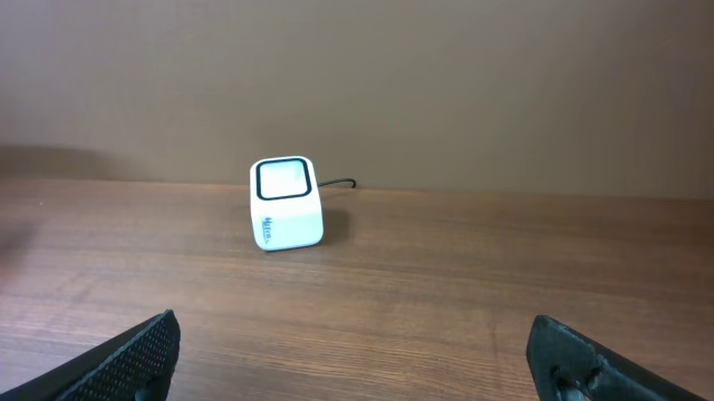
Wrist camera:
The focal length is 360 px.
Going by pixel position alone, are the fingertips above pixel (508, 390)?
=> yes
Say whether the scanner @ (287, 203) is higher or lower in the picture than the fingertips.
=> higher
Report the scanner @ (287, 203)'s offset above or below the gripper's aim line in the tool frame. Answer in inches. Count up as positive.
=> -4.8
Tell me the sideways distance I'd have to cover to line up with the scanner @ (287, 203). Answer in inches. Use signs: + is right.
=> -3.4
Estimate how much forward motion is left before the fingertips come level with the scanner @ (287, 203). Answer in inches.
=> 13.4
